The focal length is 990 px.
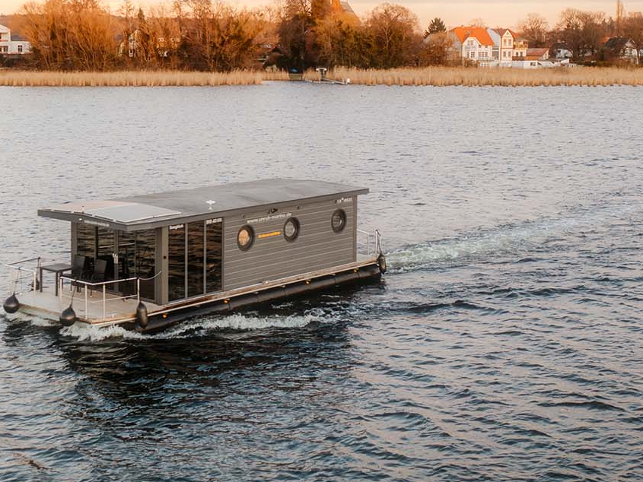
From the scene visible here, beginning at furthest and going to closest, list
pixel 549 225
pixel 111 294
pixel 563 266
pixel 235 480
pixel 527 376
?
pixel 549 225
pixel 563 266
pixel 111 294
pixel 527 376
pixel 235 480

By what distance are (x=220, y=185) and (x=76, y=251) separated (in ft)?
26.0

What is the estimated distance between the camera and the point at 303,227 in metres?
36.4

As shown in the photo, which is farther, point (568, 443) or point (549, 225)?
point (549, 225)

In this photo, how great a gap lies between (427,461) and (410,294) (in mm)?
14613

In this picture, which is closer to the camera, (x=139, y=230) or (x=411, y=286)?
(x=139, y=230)

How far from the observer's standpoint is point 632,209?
54.0m

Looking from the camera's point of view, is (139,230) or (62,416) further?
(139,230)

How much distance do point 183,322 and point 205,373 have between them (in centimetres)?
450

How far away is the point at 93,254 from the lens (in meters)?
33.3

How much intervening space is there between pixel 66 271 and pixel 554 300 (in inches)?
669

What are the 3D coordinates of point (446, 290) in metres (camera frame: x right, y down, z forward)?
(4.59, 1.81, 36.89)

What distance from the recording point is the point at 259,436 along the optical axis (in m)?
23.4

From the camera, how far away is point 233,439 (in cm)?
2312

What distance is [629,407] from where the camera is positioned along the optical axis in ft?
82.1

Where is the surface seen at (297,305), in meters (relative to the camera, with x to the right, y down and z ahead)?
(-0.84, 2.22, 34.83)

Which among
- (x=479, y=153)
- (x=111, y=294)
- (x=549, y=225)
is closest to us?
(x=111, y=294)

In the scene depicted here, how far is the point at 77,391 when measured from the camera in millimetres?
25961

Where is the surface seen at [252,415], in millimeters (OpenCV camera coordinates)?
(-1706, 4241, 24625)

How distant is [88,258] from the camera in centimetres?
3341

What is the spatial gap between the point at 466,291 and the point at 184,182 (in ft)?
84.7

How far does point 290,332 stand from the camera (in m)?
31.6

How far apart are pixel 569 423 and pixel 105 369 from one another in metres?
12.4
